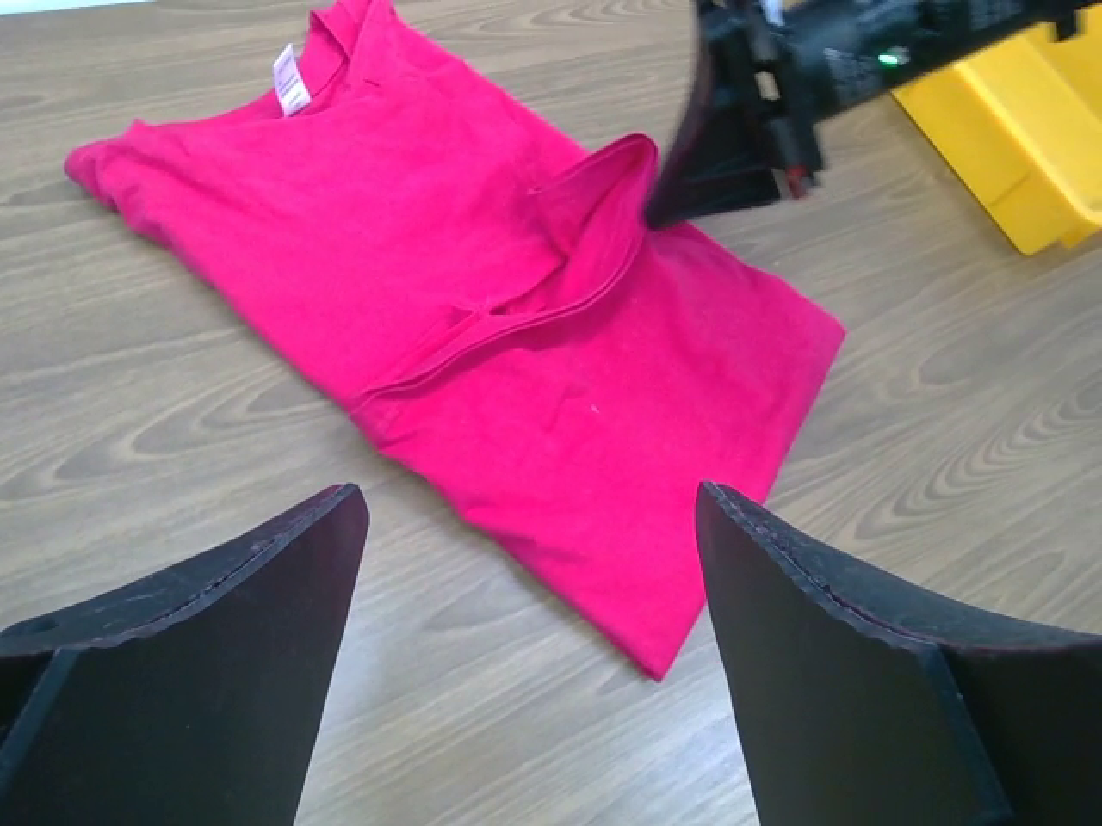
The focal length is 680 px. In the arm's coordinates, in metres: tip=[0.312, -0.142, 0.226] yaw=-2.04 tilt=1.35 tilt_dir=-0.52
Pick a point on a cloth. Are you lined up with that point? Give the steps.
Cloth: pixel (569, 362)
Going straight down, the gripper lands at: (457, 636)
Error right in the image ≈ 0.057 m
Error up in the image ≈ 0.156 m
Image right, in the arm's axes = (cos(yaw), sin(yaw)) = (cos(-2.04), sin(-2.04)) = (-0.452, -0.892)
Image up, in the arm's axes = (-sin(yaw), cos(yaw)) = (0.892, -0.452)
Move = error right × image right + error up × image up = 0.057 × (-0.452, -0.892) + 0.156 × (0.892, -0.452) = (0.113, -0.121) m
Goal = tip + move = (0.312, -0.142) + (0.113, -0.121) = (0.425, -0.263) m
Length of the move = √(0.113² + (-0.121)²) = 0.166 m
Lined up (within 0.02 m)? 0.166 ≥ 0.02, so no
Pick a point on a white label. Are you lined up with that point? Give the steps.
White label: pixel (293, 93)
Going straight down, the gripper lands at: (457, 636)
Error right in the image ≈ -0.123 m
Error up in the image ≈ 0.321 m
Image right, in the arm's axes = (cos(yaw), sin(yaw)) = (cos(-2.04), sin(-2.04)) = (-0.452, -0.892)
Image up, in the arm's axes = (-sin(yaw), cos(yaw)) = (0.892, -0.452)
Move = error right × image right + error up × image up = -0.123 × (-0.452, -0.892) + 0.321 × (0.892, -0.452) = (0.342, -0.035) m
Goal = tip + move = (0.312, -0.142) + (0.342, -0.035) = (0.654, -0.177) m
Length of the move = √(0.342² + (-0.035)²) = 0.344 m
Lined up (within 0.02 m)? 0.344 ≥ 0.02, so no
